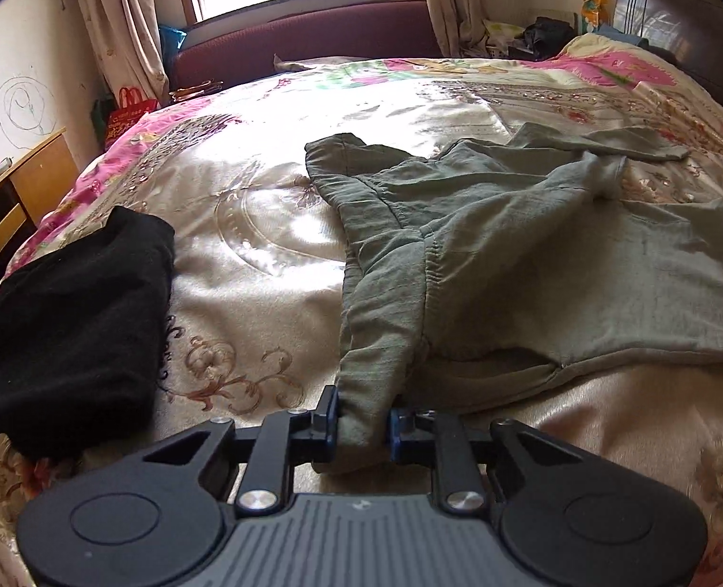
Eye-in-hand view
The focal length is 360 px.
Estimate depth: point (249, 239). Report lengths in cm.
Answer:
30.0 cm
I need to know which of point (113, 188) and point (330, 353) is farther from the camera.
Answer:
Point (113, 188)
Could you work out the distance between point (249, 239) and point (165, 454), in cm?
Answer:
24.9 cm
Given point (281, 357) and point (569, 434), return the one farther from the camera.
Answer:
Point (281, 357)
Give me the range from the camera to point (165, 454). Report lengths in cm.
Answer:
7.2 cm
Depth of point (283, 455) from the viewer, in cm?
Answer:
7.6 cm
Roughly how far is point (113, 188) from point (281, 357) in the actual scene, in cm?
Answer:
59.5 cm
